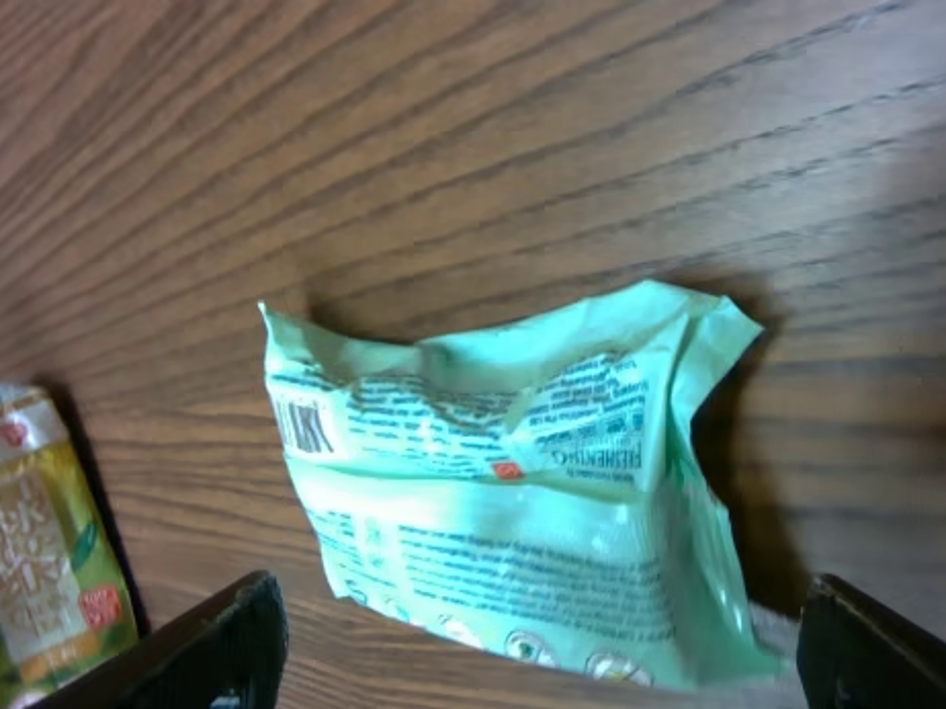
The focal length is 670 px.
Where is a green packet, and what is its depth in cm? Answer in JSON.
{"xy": [514, 509], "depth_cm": 12.5}
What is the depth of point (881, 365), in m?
0.12
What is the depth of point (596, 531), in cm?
11.6
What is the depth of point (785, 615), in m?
0.14
